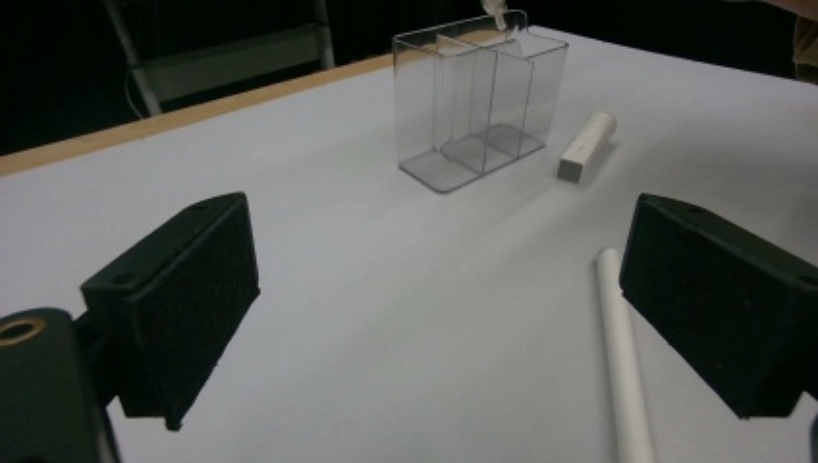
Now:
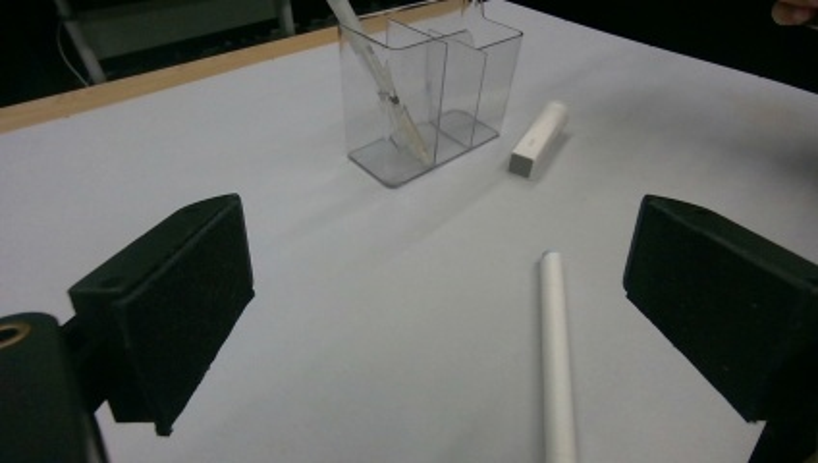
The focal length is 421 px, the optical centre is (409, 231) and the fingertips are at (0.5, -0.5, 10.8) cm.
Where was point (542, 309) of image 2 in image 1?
[602, 303]
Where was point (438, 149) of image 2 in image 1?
[487, 159]
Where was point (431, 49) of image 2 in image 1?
[479, 61]
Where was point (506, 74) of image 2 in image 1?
[551, 87]
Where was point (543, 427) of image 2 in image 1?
[613, 423]
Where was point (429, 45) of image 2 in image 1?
[477, 57]
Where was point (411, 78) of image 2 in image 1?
[461, 93]
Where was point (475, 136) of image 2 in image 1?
[522, 147]
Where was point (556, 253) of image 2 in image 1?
[613, 250]
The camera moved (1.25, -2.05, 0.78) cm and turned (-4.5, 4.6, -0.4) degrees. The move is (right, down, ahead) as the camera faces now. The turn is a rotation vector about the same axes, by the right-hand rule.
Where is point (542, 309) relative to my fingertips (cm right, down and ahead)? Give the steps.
In image 1: (602, 303)
Lens distortion: small
Without the rotation = (602, 303) rotated by (4.5, -4.6, 0.4) degrees = (560, 269)
Parallax in y = 269 - 309 = -40 px
Pixels from centre = 269 - 231 = 38 px
Depth = (focal length · move down - pixels from centre · move ahead) / parallax = (421 · (-2.05) - 38 · 0.78) / (-40) = (-863.05 - 29.64) / (-40) = -892.69 / (-40) = 22.3 cm
Right of the camera = (x - centre x) · depth / focal length = (542 - 409) · 22.3 / 421 = 7.0 cm
Down from the camera = (y - centre y) · depth / focal length = (309 - 231) · 22.3 / 421 = 4.1 cm
From the fingertips = (right, down, depth) - fingertips = (7.0, 4.1, 22.3) - (0.5, -0.5, 10.8) = (6.5, 4.6, 11.5) cm
Between the fingers? no
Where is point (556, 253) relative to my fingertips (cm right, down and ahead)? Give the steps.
In image 1: (613, 250)
Lens distortion: small
Without the rotation = (613, 250) rotated by (4.5, -4.6, 0.4) degrees = (573, 218)
Parallax in y = 218 - 253 = -35 px
Pixels from centre = 218 - 231 = -13 px
Depth = (focal length · move down - pixels from centre · move ahead) / parallax = (421 · (-2.05) - (-13) · 0.78) / (-35) = (-863.05 - (-10.14)) / (-35) = -852.91 / (-35) = 24.4 cm
Right of the camera = (x - centre x) · depth / focal length = (556 - 409) · 24.4 / 421 = 8.5 cm
Down from the camera = (y - centre y) · depth / focal length = (253 - 231) · 24.4 / 421 = 1.3 cm
From the fingertips = (right, down, depth) - fingertips = (8.5, 1.3, 24.4) - (0.5, -0.5, 10.8) = (8.0, 1.8, 13.6) cm
Between the fingers? no
